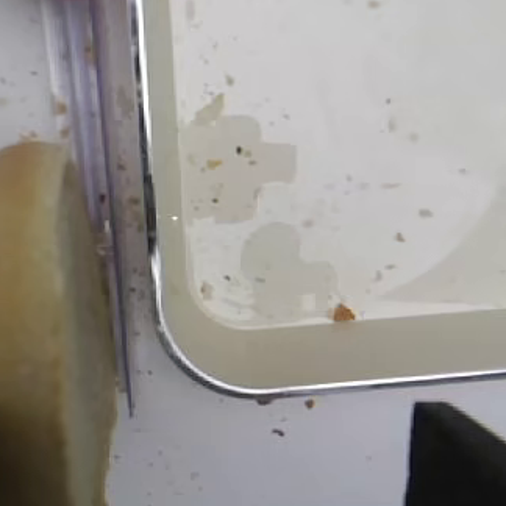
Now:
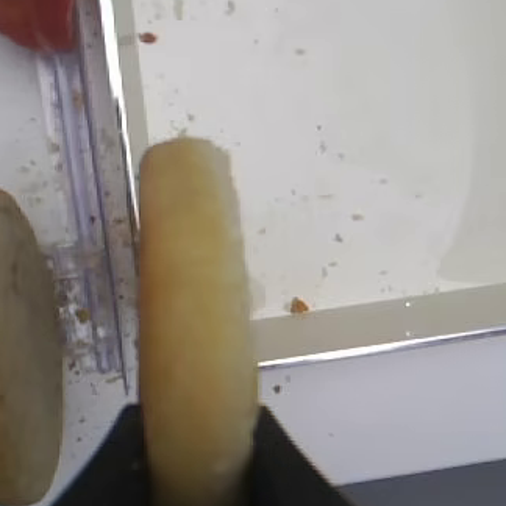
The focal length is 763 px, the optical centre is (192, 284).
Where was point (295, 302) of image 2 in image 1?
[340, 309]
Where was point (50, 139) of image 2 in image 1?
[55, 98]
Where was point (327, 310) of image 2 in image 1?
[375, 319]
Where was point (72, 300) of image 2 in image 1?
hidden
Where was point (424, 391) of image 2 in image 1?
[482, 416]
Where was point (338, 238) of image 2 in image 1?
[399, 236]
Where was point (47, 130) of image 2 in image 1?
[52, 86]
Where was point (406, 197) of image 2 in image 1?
[488, 191]
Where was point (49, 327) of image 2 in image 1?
hidden
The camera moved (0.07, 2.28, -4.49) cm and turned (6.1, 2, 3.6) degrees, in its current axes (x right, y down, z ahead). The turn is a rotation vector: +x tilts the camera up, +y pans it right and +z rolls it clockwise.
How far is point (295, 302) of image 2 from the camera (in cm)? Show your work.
Same point in image 1: (340, 309)
Lens distortion: small
Corrected for the turn = (340, 309) rotated by (-6.1, -2, -3.6) degrees = (318, 382)
Parallax in y = 382 - 302 = 80 px
Pixels from centre = 382 - 284 = 98 px
Depth = (focal length · move down - pixels from centre · move ahead) / parallax = (763 · 2.28 - 98 · (-4.49)) / 80 = (1739.64 - (-440.02)) / 80 = 2179.66 / 80 = 27.2 cm
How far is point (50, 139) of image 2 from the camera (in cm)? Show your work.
Same point in image 1: (55, 98)
Lens distortion: small
Corrected for the turn = (55, 98) rotated by (-6.1, -2, -3.6) degrees = (21, 191)
Parallax in y = 191 - 139 = 52 px
Pixels from centre = 191 - 284 = -93 px
Depth = (focal length · move down - pixels from centre · move ahead) / parallax = (763 · 2.28 - (-93) · (-4.49)) / 52 = (1739.64 - 417.57) / 52 = 1322.07 / 52 = 25.4 cm
